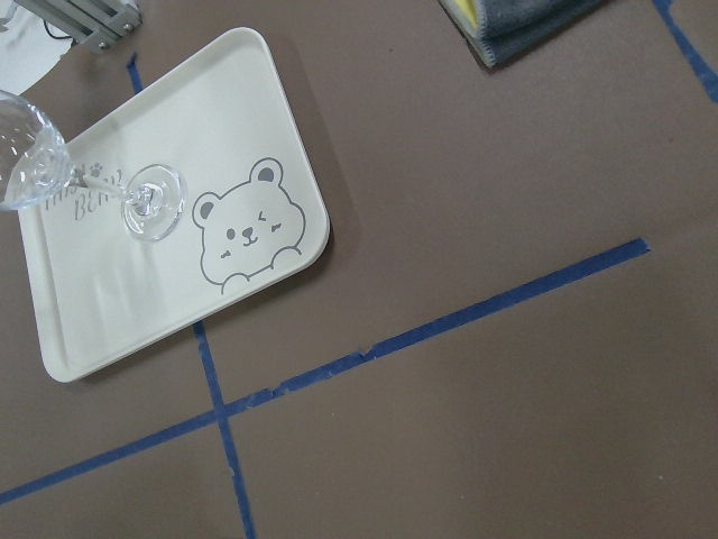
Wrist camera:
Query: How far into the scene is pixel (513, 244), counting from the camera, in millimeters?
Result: 339 mm
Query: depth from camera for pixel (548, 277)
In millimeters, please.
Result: 327 mm
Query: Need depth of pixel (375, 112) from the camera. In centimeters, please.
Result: 39.2 cm
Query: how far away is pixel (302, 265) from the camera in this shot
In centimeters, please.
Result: 38.4 cm
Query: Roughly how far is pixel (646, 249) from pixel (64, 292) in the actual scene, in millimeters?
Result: 490 mm
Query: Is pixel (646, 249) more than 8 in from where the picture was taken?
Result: yes
